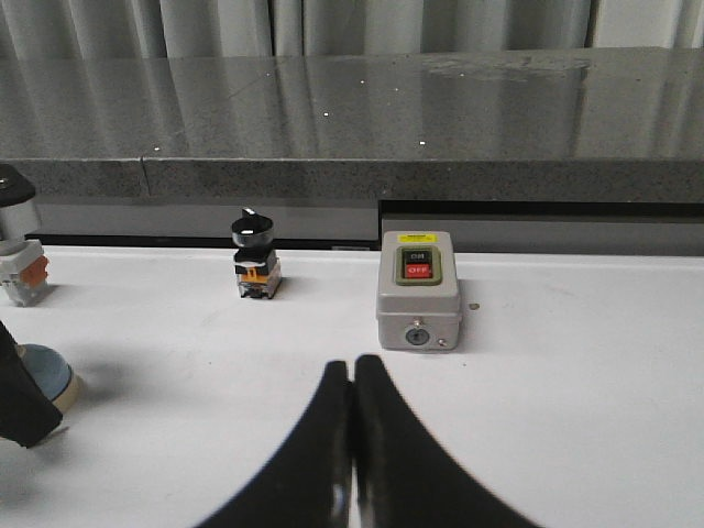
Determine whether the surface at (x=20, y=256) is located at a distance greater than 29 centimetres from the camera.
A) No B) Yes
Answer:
B
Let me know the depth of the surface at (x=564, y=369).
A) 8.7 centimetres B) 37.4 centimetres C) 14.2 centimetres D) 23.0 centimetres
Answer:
B
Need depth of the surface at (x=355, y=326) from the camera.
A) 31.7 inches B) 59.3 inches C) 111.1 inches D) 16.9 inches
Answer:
D
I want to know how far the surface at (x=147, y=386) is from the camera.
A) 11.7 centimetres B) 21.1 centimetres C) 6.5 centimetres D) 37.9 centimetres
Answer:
D
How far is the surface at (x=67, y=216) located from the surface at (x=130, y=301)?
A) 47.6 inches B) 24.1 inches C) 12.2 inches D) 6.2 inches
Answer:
D
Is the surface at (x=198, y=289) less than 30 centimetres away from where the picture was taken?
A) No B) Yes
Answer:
A
